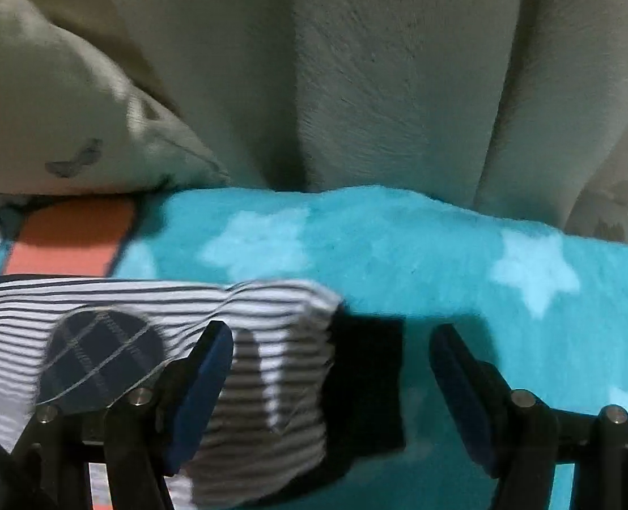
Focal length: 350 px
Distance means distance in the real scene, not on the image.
The point at <459, 198> and the point at <458, 101> are 0.07 meters apart.
The depth at the point at <372, 78> is 0.13 meters.
In the depth comparison of the point at <459, 198> and the point at <388, 107>, the closer one is the point at <388, 107>.
The direct distance between the point at <583, 75> and the point at <531, 317> works out to 0.12 meters.
Of the point at <583, 75> and the point at <531, 317>, the camera is closer to the point at <583, 75>.
From the point at <372, 78> to the point at <410, 231> it is 0.08 meters.
The estimated depth of the point at <458, 101> from the camera is 0.12 meters.
In this image, the depth of the point at <410, 231> is roughly 0.18 meters.
